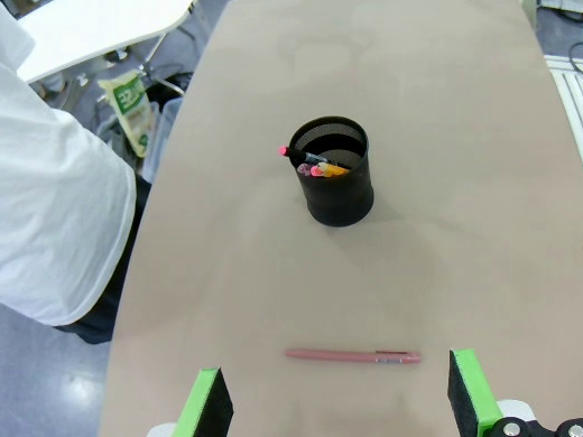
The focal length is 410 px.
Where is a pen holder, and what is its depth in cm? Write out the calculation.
Pixel: (339, 201)
Edge pixels: (322, 117), (348, 224)
Apparent size = √((348 − 322)² + (224 − 117)²) = 110 px
Physical size ≈ 12.5 cm
Depth = focal length × physical size ÷ apparent size = 410 × 12.5 ÷ 110 = 46.6 cm
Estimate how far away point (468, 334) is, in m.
0.41
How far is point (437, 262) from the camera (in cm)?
44.2
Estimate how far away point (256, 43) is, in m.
0.65
